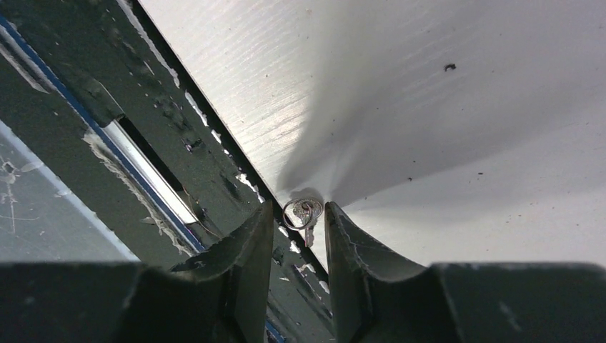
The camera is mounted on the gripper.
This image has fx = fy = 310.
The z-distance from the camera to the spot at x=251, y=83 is 13.0cm.
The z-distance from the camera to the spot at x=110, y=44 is 13.5cm.
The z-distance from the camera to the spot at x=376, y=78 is 11.7cm.
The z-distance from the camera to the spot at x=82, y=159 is 17.3cm.
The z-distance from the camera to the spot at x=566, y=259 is 13.7cm.
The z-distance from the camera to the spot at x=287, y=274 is 18.7cm.
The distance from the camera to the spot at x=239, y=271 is 7.1cm.
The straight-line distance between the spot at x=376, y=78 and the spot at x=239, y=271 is 8.6cm.
